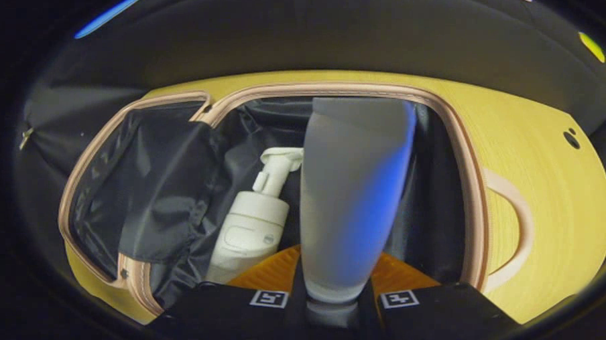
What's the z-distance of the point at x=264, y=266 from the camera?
~10.2 cm
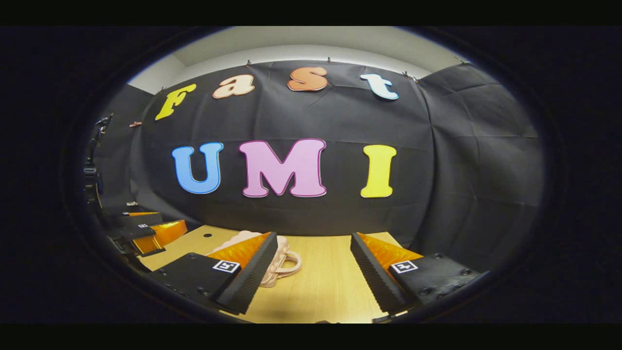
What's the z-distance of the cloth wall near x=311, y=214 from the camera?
~66.0 cm
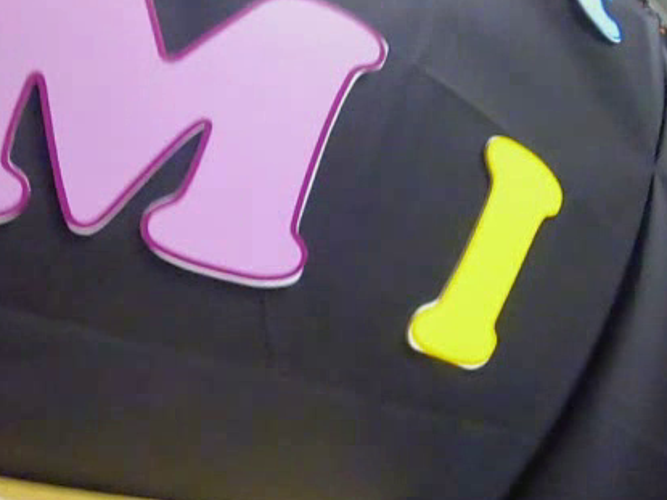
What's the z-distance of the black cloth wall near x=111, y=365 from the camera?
~43.5 cm
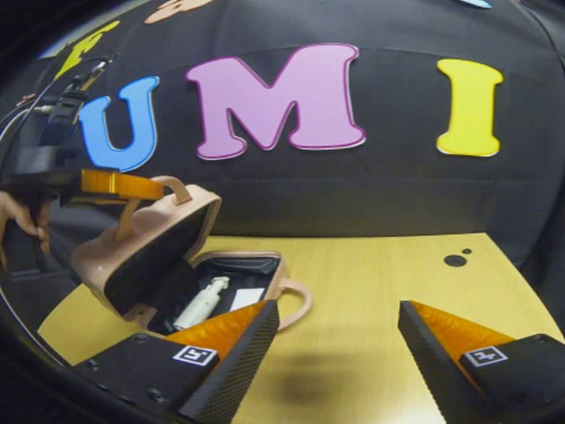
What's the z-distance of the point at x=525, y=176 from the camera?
~35.4 cm
